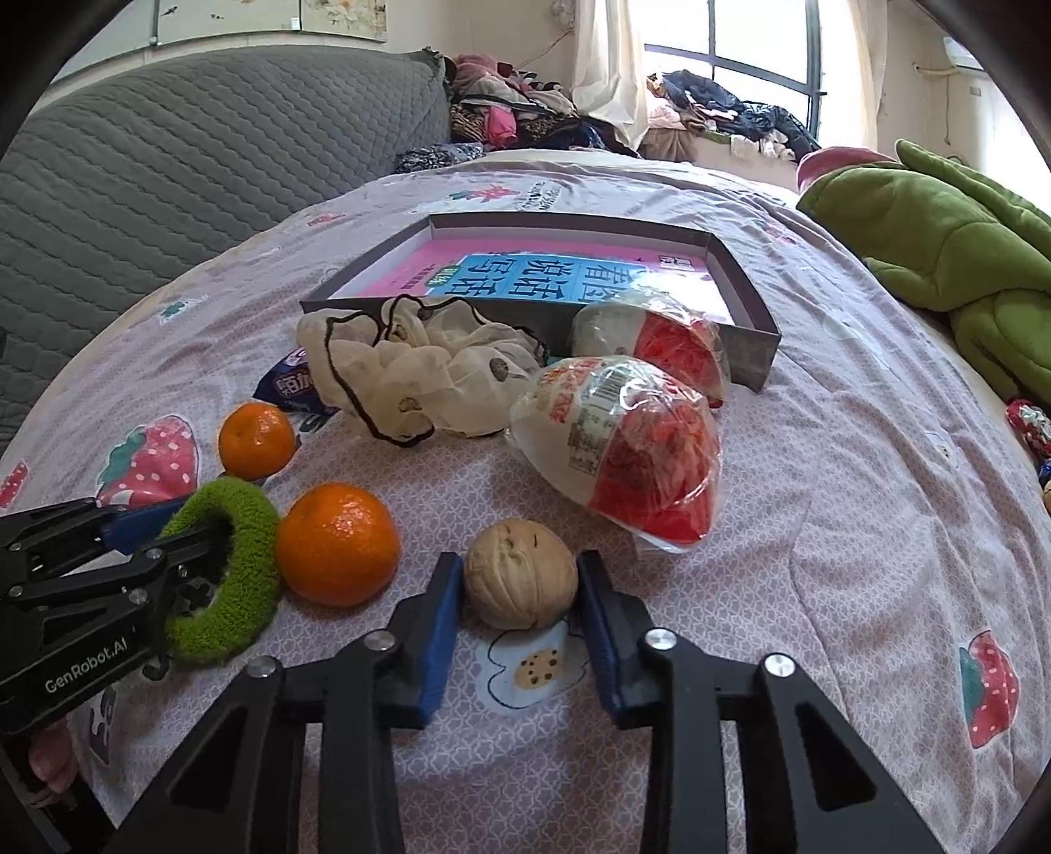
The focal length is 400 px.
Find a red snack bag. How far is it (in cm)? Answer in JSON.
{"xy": [622, 437], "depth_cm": 10.5}
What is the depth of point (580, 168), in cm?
69.3
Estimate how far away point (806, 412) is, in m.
0.175
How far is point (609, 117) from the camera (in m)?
1.578
